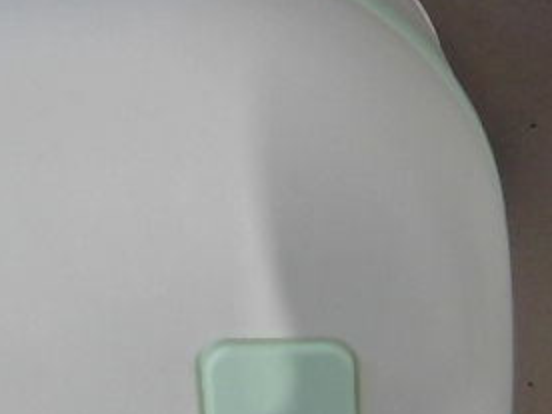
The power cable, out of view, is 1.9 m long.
what is distance between the pale green button at x=273, y=393 and the point at x=119, y=249
Answer:
3.4 centimeters
What depth does the camera see the point at x=125, y=223 at?
Answer:
14.4 centimeters
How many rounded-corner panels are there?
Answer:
Just one
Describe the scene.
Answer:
A smooth, whitish object with a curved edge fills most of the view, with pale green trim along its upper right edge. A pale green piece with rounded corners sits on it at the bottom, partly cut off. A plain brownish surface shows on the right.
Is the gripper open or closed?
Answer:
No gripper fingers are visible, so I can't tell whether it's open or closed.
Estimate the distance between the camera and the pale green button at x=273, y=393.
Answer:
15.2 centimeters
i need the depth for the point at x=209, y=343
Answer:
15.0 centimeters
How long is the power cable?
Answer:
The power cable is 1.9 m long.
